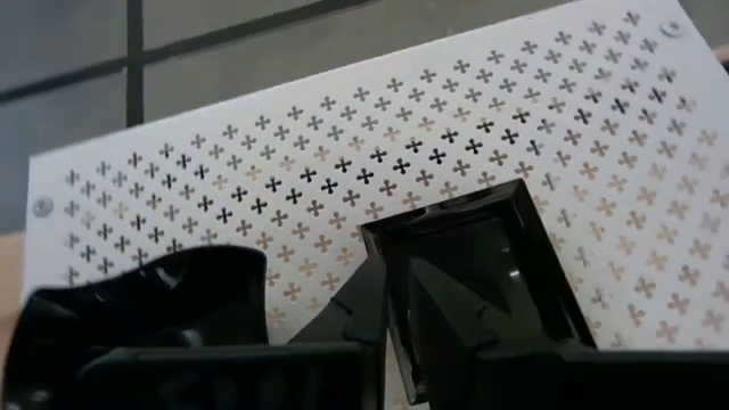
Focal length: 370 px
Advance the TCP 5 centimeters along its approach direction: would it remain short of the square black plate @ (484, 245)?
No.
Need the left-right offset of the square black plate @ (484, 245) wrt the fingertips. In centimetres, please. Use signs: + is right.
3.3
